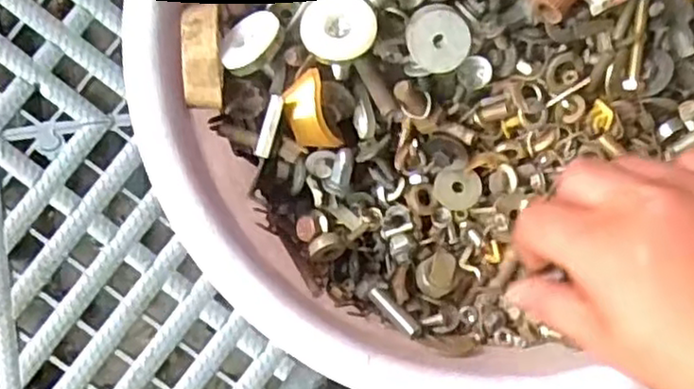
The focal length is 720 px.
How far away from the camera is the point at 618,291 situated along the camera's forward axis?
28.4cm

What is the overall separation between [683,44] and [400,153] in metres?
0.155

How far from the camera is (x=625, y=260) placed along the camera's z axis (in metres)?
0.280

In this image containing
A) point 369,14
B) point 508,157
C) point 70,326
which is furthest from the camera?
point 70,326

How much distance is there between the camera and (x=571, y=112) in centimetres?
36.0

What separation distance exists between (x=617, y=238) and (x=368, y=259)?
141mm

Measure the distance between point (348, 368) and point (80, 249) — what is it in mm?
228

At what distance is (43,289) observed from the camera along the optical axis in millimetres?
461

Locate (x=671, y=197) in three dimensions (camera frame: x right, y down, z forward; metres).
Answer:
(0.129, 0.001, 0.287)

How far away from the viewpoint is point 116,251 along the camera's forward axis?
458 mm

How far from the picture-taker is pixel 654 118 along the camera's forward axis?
370 millimetres

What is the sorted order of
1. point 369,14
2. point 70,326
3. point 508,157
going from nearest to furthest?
point 369,14 < point 508,157 < point 70,326

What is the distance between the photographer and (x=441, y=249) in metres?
0.384

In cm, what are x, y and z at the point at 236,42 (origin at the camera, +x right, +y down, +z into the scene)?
(-5.4, -7.5, 35.2)

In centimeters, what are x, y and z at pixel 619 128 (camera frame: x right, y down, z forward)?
(13.7, -3.3, 36.1)

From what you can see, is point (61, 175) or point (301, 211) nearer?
point (301, 211)

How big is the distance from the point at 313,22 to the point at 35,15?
0.231m

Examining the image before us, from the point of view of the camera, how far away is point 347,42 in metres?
0.328

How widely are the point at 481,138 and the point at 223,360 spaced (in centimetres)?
21.9

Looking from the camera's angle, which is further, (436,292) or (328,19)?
(436,292)

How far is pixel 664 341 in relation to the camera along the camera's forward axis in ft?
0.911

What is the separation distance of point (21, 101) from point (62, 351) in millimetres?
164

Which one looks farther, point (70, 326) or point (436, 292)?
point (70, 326)
